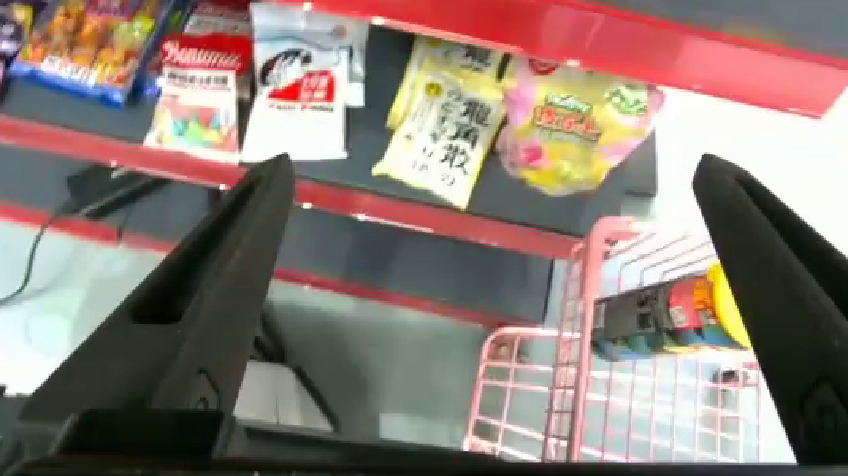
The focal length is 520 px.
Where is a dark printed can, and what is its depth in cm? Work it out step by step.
Location: (677, 316)
Edges: (664, 283), (671, 352)
Size in the image = sqrt((671 - 664)^2 + (352 - 283)^2) = 69 px
Physical size ≈ 5.5 cm
Distance = focal length * physical size / size in the image = 520 * 5.5 / 69 = 41.4 cm
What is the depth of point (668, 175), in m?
1.35
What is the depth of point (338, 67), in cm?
69.2
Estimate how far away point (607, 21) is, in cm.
29.7
